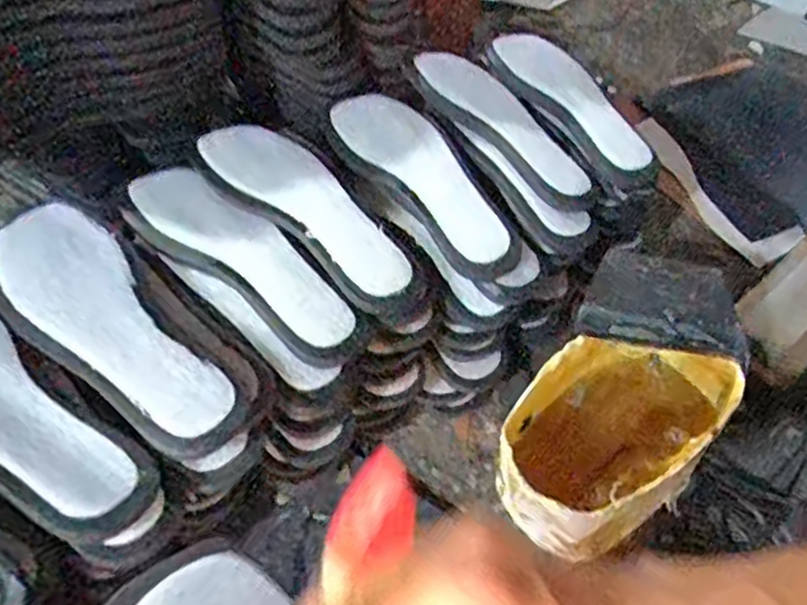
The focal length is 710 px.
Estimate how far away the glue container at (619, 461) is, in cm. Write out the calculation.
Edges: (680, 349), (550, 552)
Physical size ≈ 19.9 cm
Size in pixels = √((680 - 550)² + (552 - 349)²) = 241 px
Depth = focal length · physical size / size in pixels = 710 · 19.9 / 241 = 58.6 cm
